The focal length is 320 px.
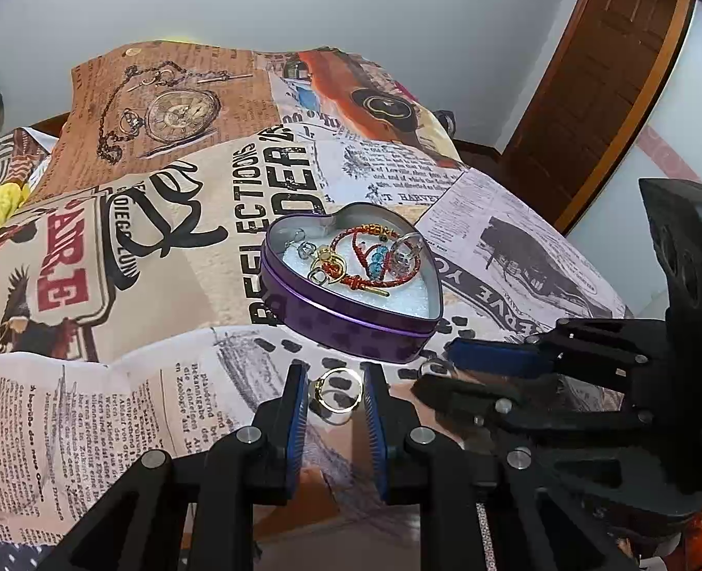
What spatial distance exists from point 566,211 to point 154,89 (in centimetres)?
137.1

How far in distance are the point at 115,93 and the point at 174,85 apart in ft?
0.370

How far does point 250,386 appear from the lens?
0.131 metres

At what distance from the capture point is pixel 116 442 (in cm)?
10.5

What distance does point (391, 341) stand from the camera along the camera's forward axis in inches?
6.04

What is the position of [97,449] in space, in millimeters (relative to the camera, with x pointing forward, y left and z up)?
(97, 118, -76)

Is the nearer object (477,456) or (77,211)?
(477,456)

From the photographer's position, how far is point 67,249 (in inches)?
6.05

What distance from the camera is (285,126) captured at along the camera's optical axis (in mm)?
379

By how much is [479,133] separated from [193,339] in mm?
2317

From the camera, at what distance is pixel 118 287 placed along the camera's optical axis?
0.552 feet

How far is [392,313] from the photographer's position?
14.3 centimetres

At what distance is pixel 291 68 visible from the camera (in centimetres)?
63.1

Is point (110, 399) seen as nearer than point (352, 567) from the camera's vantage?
No

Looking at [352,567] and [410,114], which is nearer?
[352,567]

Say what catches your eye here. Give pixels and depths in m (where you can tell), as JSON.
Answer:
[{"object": "purple heart-shaped tin", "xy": [337, 319], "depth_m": 0.148}, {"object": "gold ring", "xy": [337, 389]}, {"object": "newspaper-print cloth", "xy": [156, 293], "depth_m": 0.160}, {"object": "brown wooden door", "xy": [606, 76]}]

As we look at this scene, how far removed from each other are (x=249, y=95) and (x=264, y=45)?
0.984 metres

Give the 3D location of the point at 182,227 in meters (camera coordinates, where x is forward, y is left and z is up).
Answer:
(0.195, 0.115, 0.041)
